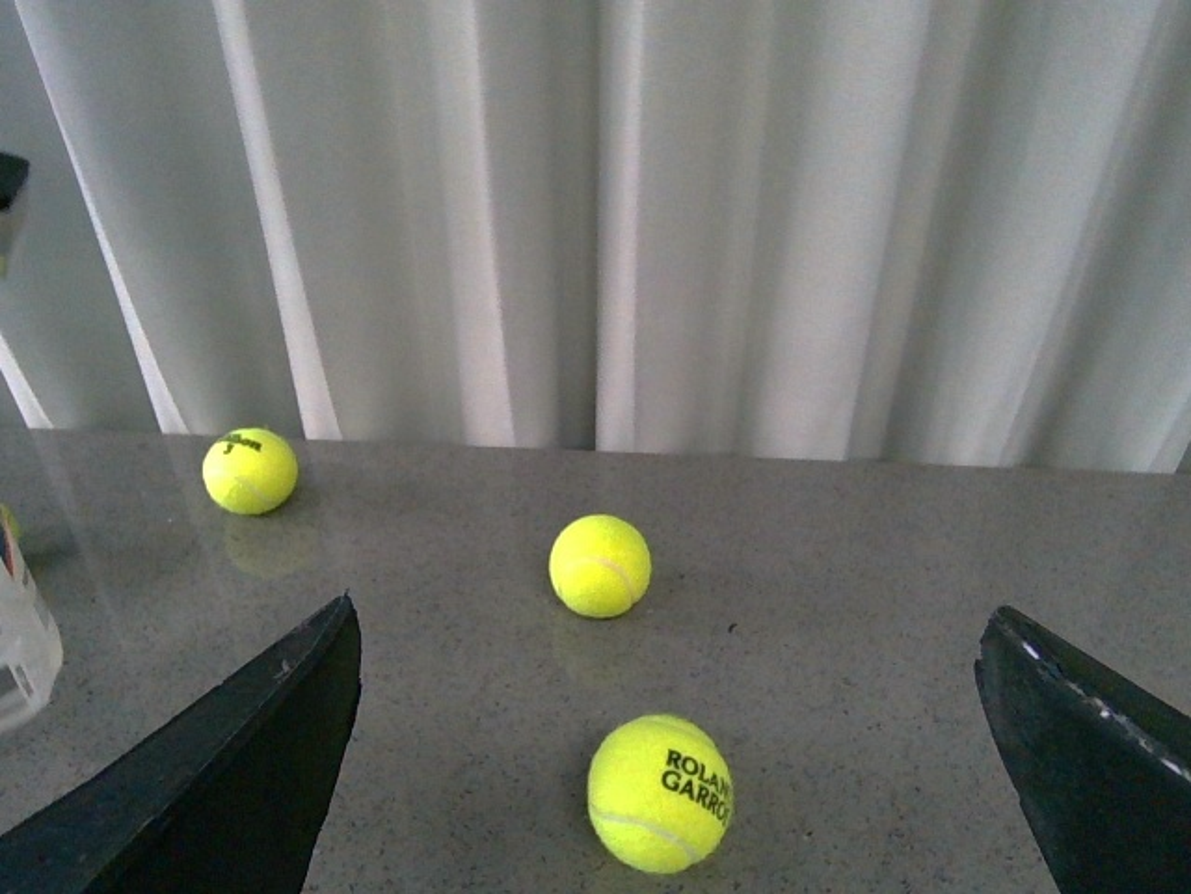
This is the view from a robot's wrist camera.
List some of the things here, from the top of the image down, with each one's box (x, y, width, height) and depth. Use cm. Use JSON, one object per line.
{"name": "yellow tennis ball", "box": [203, 428, 95, 86], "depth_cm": 56.2}
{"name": "yellow tennis ball", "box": [549, 514, 102, 104], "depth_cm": 47.5}
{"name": "yellow tennis ball", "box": [588, 715, 145, 159], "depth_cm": 32.5}

